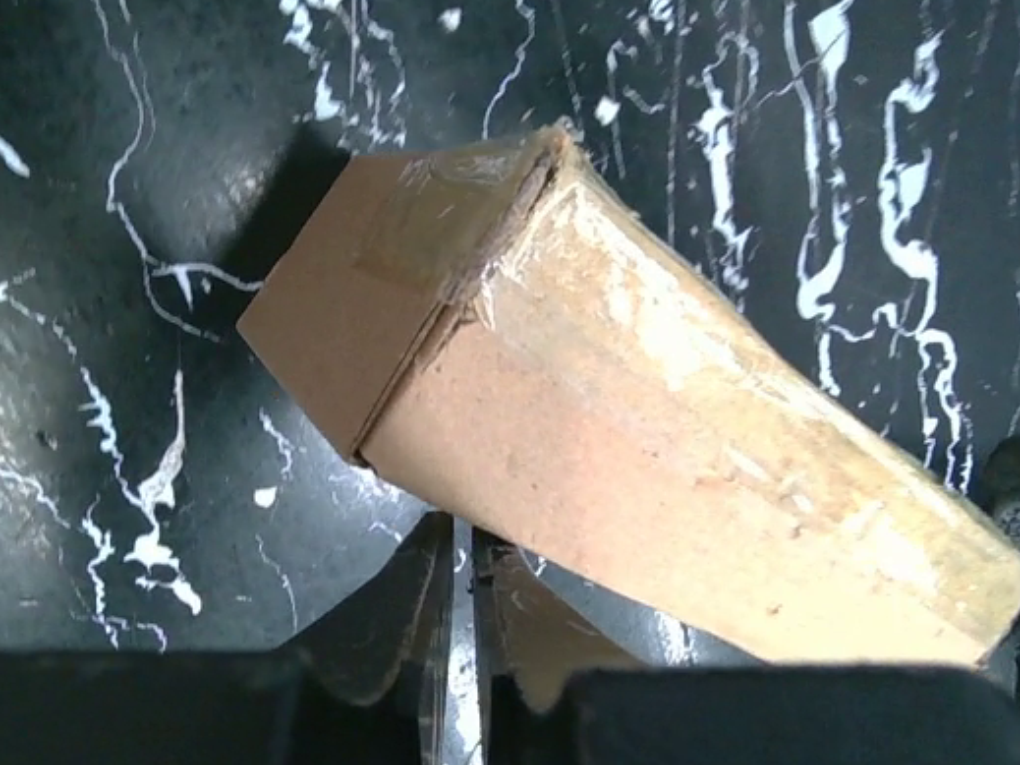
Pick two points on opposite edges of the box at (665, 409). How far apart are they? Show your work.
True size ≈ 4.9 cm
Edge pixels: (537, 550), (745, 322)
Apparent size = √((745 − 537)² + (550 − 322)²) = 309 px
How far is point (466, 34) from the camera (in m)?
0.18
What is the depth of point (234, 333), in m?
0.18
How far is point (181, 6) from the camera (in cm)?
15.8
